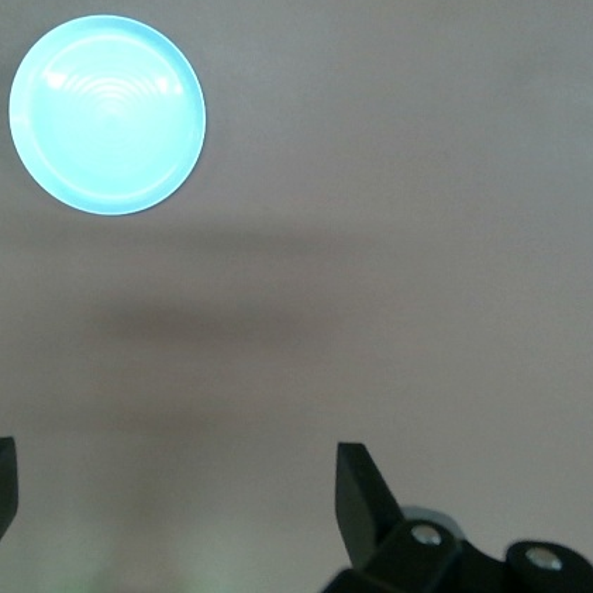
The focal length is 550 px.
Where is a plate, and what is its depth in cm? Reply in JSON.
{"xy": [106, 93], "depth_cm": 52.8}
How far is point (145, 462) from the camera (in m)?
0.627
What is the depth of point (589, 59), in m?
0.557
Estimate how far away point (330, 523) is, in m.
0.664
